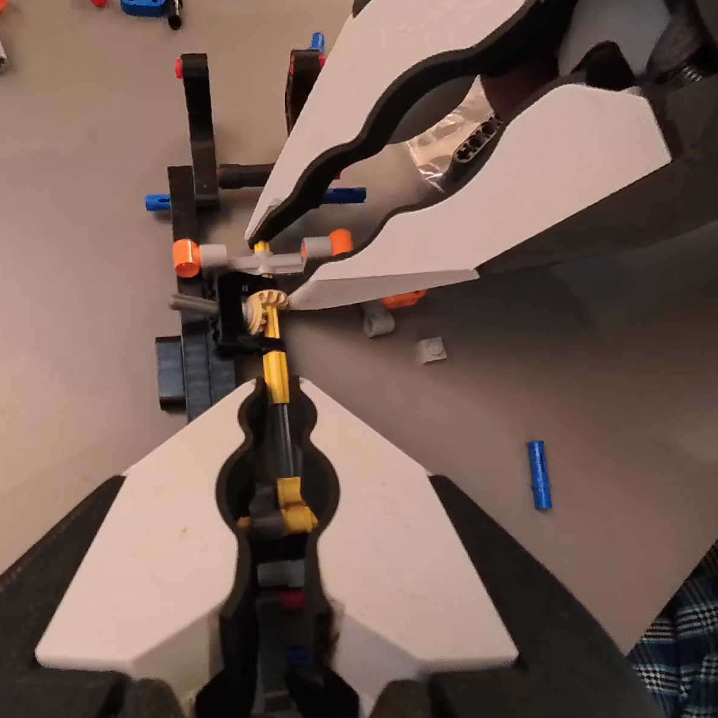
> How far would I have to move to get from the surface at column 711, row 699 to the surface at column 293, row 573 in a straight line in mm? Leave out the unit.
168
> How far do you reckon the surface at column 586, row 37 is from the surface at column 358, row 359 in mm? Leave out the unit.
97
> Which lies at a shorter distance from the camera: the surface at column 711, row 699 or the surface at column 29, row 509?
surface at column 29, row 509
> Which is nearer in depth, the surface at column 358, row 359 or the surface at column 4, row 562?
surface at column 4, row 562
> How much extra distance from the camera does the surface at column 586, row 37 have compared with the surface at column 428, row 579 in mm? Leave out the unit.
65
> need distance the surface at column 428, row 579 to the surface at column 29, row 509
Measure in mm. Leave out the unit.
118
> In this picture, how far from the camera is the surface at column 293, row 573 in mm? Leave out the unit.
135
